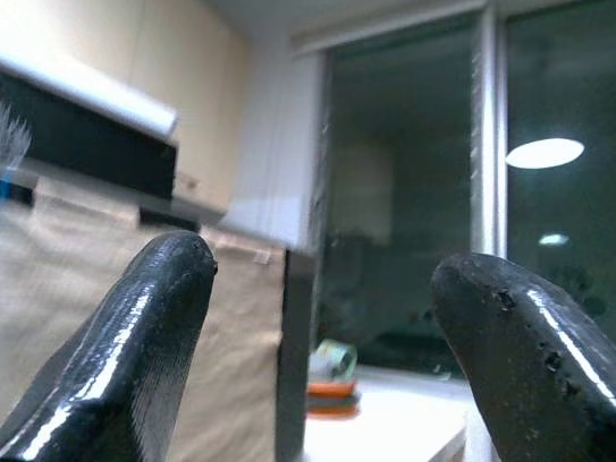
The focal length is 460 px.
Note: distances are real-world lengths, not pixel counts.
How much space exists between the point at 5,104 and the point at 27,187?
0.213 meters

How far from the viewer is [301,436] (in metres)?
0.534

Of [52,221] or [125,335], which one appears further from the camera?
[52,221]

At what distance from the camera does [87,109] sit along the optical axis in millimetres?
482

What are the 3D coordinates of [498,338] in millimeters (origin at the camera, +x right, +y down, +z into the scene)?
(32, 18, 77)

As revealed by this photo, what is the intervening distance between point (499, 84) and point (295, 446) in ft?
3.456

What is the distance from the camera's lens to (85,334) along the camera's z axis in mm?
61

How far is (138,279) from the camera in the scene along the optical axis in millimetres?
72

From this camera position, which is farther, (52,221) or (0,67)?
(0,67)

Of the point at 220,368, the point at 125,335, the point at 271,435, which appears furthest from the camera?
the point at 271,435

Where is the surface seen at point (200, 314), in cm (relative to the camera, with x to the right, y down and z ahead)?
(-2.3, 1.7, 9.3)

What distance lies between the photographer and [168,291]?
0.235 feet

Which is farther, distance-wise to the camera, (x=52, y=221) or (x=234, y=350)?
(x=234, y=350)

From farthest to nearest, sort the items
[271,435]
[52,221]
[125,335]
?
1. [271,435]
2. [52,221]
3. [125,335]

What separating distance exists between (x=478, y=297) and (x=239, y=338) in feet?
1.227

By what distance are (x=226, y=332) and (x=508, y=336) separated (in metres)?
0.365

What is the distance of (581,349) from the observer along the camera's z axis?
0.063 meters

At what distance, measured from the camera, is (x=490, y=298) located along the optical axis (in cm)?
7.8

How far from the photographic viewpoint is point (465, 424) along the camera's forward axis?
0.972 metres

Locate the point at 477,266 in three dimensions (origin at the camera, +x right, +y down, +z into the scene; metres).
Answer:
(0.032, 0.007, 0.087)

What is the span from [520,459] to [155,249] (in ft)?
0.235

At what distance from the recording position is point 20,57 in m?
0.427

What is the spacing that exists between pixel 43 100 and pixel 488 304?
1.639 feet
